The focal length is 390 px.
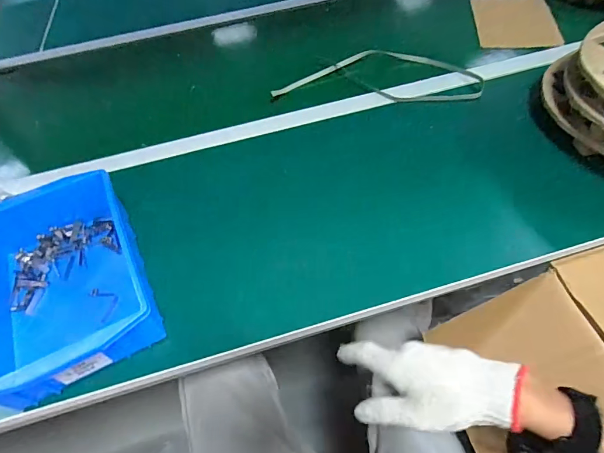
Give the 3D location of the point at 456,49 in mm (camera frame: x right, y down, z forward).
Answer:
(306, -351, 776)

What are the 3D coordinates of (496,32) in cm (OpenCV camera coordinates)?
(38.3, -38.1, 76.8)

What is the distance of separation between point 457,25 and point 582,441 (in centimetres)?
76.6

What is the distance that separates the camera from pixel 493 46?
2.465ft

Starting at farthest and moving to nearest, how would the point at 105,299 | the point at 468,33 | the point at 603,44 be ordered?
the point at 468,33 → the point at 603,44 → the point at 105,299

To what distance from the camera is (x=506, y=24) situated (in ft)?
2.54

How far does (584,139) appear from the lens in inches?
21.02

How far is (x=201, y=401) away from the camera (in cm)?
53.4

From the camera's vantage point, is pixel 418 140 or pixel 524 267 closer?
pixel 524 267

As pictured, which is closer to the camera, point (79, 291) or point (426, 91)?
point (79, 291)

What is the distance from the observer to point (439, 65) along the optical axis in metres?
0.71

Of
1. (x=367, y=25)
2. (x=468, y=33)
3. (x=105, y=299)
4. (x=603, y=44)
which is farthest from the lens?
(x=367, y=25)

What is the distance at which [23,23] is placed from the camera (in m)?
1.27

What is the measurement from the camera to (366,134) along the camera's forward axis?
0.69 m

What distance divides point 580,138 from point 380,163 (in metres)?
0.29

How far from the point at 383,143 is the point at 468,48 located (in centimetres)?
28.4

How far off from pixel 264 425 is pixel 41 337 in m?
0.29

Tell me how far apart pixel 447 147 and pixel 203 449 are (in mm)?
584

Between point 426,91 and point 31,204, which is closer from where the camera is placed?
point 31,204

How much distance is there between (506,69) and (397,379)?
552 millimetres

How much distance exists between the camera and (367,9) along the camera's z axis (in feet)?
2.83

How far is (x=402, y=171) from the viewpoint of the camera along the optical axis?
69.7cm

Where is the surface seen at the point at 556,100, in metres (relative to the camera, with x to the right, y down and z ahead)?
(0.376, -0.186, 0.577)
